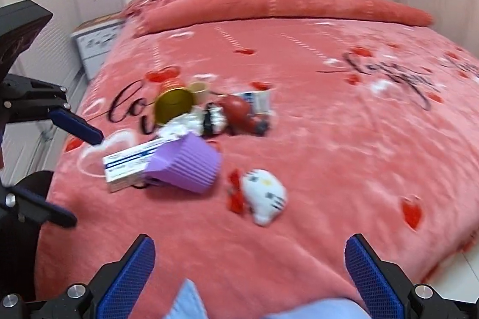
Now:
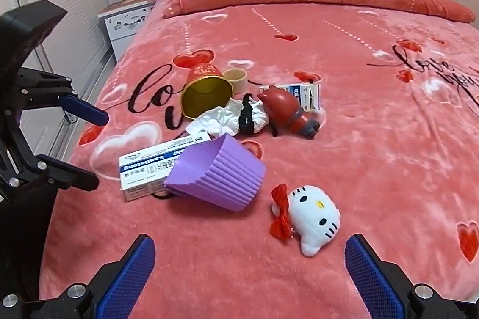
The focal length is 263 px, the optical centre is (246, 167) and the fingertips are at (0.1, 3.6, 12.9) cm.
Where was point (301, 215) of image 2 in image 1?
[252, 192]
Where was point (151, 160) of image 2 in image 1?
[130, 158]
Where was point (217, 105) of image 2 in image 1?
[183, 113]
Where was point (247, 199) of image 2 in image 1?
[208, 182]
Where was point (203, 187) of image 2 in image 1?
[173, 175]
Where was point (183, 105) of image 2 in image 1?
[155, 114]
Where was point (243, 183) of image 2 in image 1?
[204, 169]
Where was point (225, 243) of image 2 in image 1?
[192, 218]
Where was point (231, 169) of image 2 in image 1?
[193, 157]
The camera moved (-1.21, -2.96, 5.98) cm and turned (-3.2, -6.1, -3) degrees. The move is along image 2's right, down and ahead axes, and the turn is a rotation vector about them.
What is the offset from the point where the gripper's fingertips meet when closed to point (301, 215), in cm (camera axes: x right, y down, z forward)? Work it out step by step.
In image 1: (252, 192)
Lens distortion: small
Without the rotation = (252, 192) rotated by (3.2, 6.1, 3) degrees = (279, 178)
Disparity in y = 178 - 215 = -37 px
Pixels from centre = 178 - 167 = 11 px
Depth = (focal length * move down - pixels from centre * move ahead) / disparity = (263 * (-2.96) - 11 * 5.98) / (-37) = (-778.48 - 65.78) / (-37) = -844.26 / (-37) = 22.8 cm
Right of the camera ~ 4.9 cm
Down from the camera ~ 4.3 cm
From the fingertips = (right, down, depth) - fingertips = (4.9, 4.3, 22.8) - (0.1, 3.6, 12.9) = (4.8, 0.7, 9.9) cm
Between the fingers? no
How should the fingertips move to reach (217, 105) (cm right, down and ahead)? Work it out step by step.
In image 1: (183, 113)
Lens distortion: small
Without the rotation = (183, 113) rotated by (3.2, 6.1, 3) degrees = (215, 96)
Disparity in y = 96 - 105 = -9 px, too small to triangulate
Estimated depth ~ 34.5 cm
Right of the camera ~ -3.9 cm
Down from the camera ~ -8.3 cm
From the fingertips = (right, down, depth) - fingertips = (-3.9, -8.3, 34.5) - (0.1, 3.6, 12.9) = (-4.0, -11.9, 21.6) cm
Between the fingers? no
